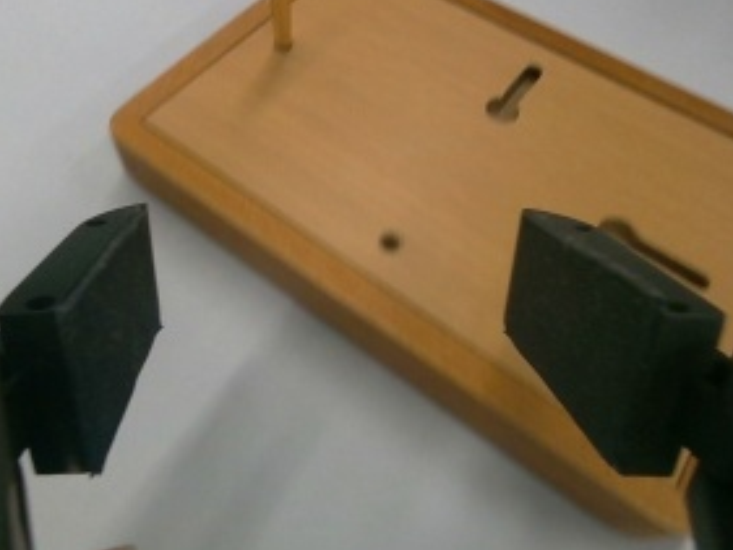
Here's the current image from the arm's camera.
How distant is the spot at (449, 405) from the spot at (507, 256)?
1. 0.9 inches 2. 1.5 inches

2. 1.5 inches

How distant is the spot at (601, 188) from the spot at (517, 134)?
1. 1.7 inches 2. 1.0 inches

2. 1.0 inches

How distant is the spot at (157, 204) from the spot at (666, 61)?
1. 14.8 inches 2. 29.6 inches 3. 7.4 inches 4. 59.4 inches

3. 7.4 inches

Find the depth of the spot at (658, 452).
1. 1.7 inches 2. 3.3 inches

2. 3.3 inches

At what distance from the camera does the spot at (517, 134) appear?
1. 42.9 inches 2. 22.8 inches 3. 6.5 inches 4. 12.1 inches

3. 6.5 inches

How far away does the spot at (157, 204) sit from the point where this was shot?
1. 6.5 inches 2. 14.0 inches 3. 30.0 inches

1. 6.5 inches

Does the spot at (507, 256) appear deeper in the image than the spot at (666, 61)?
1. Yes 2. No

2. No

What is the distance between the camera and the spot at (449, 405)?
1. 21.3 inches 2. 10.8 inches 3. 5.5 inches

3. 5.5 inches

